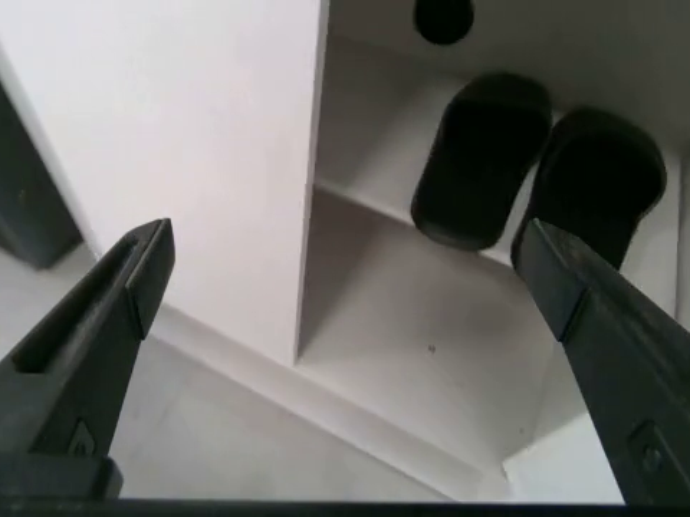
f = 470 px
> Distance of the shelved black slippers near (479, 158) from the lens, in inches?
About 16 in.
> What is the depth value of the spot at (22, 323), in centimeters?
About 64 cm.
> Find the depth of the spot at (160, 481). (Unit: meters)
About 0.54 m.
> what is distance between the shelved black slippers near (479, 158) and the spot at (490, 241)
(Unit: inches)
About 3 in.
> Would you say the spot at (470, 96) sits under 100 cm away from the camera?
Yes.
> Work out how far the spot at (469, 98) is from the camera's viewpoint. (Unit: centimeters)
About 43 cm.
